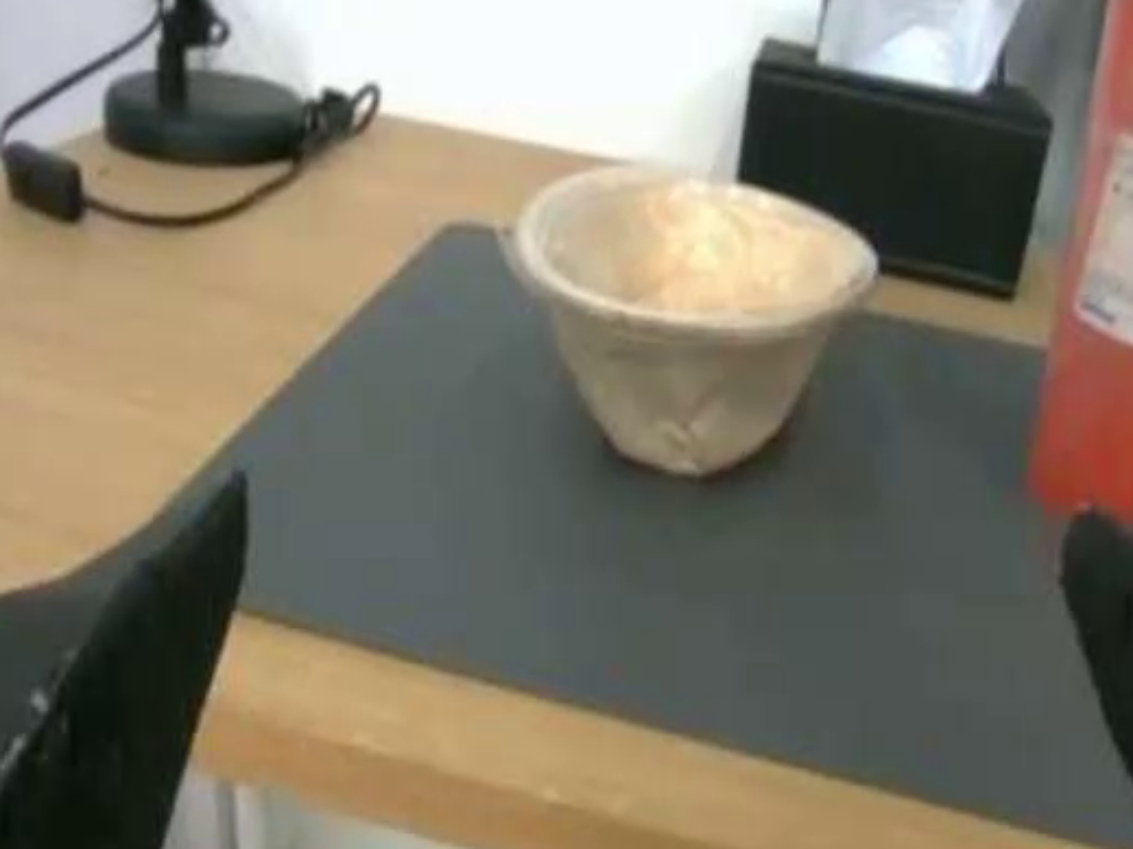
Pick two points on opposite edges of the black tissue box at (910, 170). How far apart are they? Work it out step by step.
Real size ≈ 19.6 cm
Edge pixels: (743, 136), (1036, 197)
Size in pixels = sqrt((1036 - 743)^2 + (197 - 136)^2) = 299 px
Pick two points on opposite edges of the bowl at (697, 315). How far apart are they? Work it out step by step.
Real size ≈ 13.1 cm
Edge pixels: (526, 206), (805, 385)
Size in pixels = sqrt((805 - 526)^2 + (385 - 206)^2) = 331 px
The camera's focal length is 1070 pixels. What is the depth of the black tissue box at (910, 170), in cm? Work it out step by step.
Distance = focal length * real size / size in pixels = 1070 * 19.6 / 299 = 70.1 cm
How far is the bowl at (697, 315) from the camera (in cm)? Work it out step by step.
Distance = focal length * real size / size in pixels = 1070 * 13.1 / 331 = 42.3 cm
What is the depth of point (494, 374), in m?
0.512
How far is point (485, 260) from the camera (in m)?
0.644
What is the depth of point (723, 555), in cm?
40.9
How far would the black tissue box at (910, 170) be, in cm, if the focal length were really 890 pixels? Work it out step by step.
Distance = focal length * real size / size in pixels = 890 * 19.6 / 299 = 58.3 cm
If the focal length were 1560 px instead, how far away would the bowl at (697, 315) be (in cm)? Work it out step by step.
Distance = focal length * real size / size in pixels = 1560 * 13.1 / 331 = 61.7 cm
